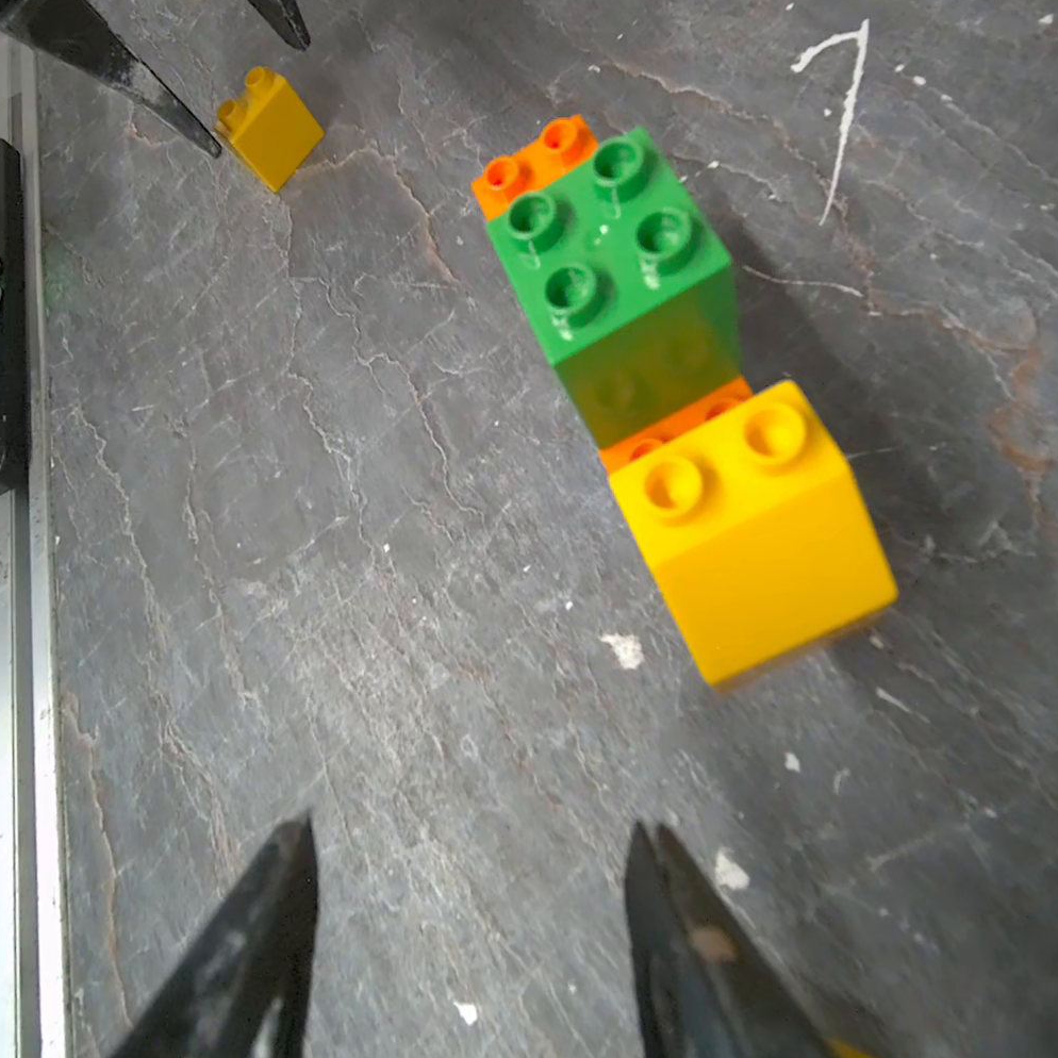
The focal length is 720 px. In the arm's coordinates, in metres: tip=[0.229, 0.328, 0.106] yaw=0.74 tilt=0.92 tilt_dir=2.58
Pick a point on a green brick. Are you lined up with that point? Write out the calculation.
Green brick: pixel (614, 262)
Where the gripper would land if lowered straight down: (612, 825)
Offset right in the picture ≈ 0.023 m
Offset up in the picture ≈ 0.081 m
Picture right, in the arm's axes = (cos(yaw), sin(yaw)) = (cos(0.74), sin(0.74)) = (0.738, 0.674)
Picture up, in the arm's axes = (-sin(yaw), cos(yaw)) = (-0.674, 0.738)
Move = offset right * picture right + offset up * picture up = 0.023 * (0.738, 0.674) + 0.081 * (-0.674, 0.738) = (-0.038, 0.075) m
Target = tip + move = (0.229, 0.328) + (-0.038, 0.075) = (0.191, 0.403) m
Length of the move = sqrt((-0.038)^2 + 0.075^2) = 0.084 m
Lined up (within 0.02 m)? 0.084 >= 0.02, so no
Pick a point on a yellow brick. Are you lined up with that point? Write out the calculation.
Yellow brick: pixel (754, 526)
Where the gripper would land if lowered straight down: (612, 825)
Offset right in the picture ≈ 0.039 m
Offset up in the picture ≈ 0.041 m
Picture right, in the arm's axes = (cos(yaw), sin(yaw)) = (cos(0.74), sin(0.74)) = (0.738, 0.674)
Picture up, in the arm's axes = (-sin(yaw), cos(yaw)) = (-0.674, 0.738)
Move = offset right * picture right + offset up * picture up = 0.039 * (0.738, 0.674) + 0.041 * (-0.674, 0.738) = (0.001, 0.057) m
Target = tip + move = (0.229, 0.328) + (0.001, 0.057) = (0.230, 0.385) m
Length of the move = sqrt(0.001^2 + 0.057^2) = 0.057 m
Lined up (within 0.02 m)? 0.057 >= 0.02, so no
